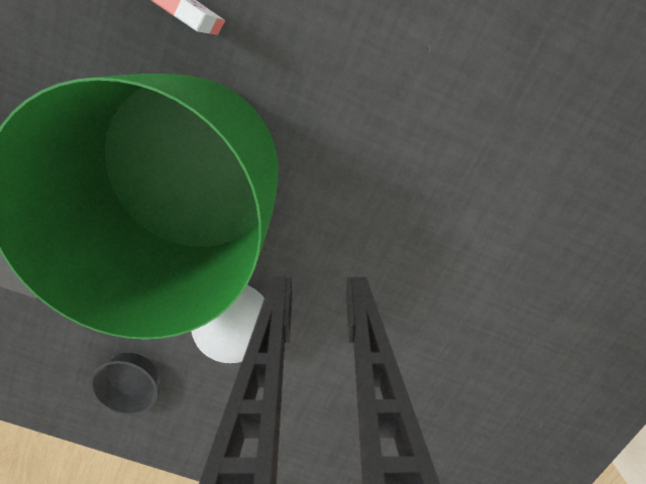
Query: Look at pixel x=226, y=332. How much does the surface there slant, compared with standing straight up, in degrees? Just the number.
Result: 70
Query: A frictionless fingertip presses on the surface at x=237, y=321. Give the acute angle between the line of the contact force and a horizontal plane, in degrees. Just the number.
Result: 52
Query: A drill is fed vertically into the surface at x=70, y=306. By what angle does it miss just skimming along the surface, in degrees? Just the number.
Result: 0
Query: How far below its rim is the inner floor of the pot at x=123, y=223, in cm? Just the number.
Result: 11.0
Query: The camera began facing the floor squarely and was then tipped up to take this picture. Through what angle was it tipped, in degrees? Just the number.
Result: 22
